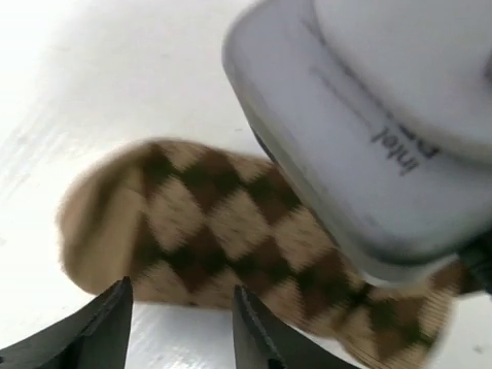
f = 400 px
how far the brown argyle knitted sock from gripper fingers
=> 5.3cm
